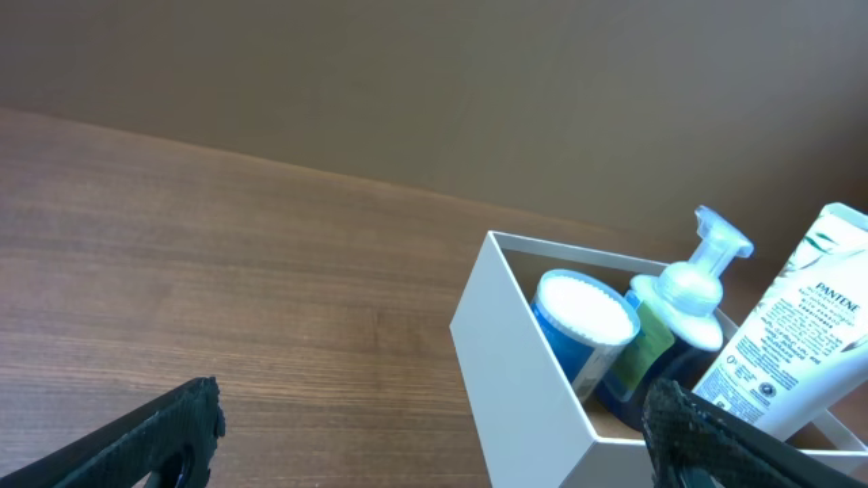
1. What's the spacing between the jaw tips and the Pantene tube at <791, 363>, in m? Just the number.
0.251
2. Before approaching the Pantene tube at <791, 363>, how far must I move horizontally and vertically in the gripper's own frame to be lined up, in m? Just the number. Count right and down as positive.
0.200, 0.094
